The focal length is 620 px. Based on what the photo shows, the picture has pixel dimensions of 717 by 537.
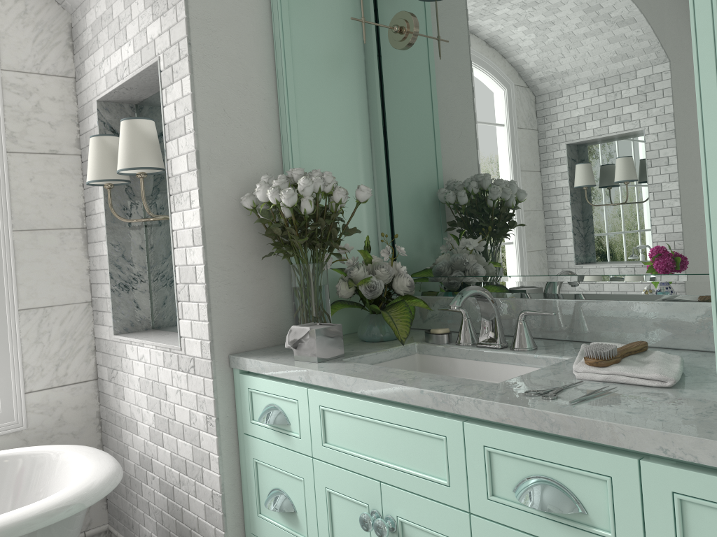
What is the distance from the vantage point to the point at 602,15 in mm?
1858

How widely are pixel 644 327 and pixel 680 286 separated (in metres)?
0.16

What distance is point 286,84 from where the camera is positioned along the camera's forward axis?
2.36m

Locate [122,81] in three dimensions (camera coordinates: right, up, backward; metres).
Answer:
(-0.99, 0.68, -2.61)

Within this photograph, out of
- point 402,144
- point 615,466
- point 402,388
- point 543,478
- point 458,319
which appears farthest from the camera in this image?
point 402,144

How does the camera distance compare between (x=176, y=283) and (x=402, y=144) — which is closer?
(x=176, y=283)

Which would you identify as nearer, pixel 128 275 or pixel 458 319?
pixel 458 319

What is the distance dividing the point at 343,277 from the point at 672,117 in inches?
46.6

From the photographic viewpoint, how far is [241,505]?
7.26 feet

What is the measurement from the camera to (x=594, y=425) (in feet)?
3.83

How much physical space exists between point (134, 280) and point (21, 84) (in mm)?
1062

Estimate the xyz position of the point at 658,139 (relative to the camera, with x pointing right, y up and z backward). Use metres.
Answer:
(0.85, 0.29, -1.76)

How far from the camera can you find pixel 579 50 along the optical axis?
6.30ft

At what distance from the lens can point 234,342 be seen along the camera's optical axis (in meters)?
2.23

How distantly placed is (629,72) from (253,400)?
1.58 metres

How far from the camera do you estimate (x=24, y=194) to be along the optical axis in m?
2.90

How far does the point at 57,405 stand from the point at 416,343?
185 cm

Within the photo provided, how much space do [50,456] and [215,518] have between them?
0.80m

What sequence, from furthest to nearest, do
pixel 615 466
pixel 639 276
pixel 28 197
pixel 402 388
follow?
pixel 28 197
pixel 639 276
pixel 402 388
pixel 615 466

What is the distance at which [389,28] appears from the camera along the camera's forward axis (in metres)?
2.42

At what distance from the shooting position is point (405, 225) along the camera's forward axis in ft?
8.28

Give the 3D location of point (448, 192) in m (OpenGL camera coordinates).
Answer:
(0.34, 0.19, -2.35)

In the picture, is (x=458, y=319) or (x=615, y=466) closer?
(x=615, y=466)
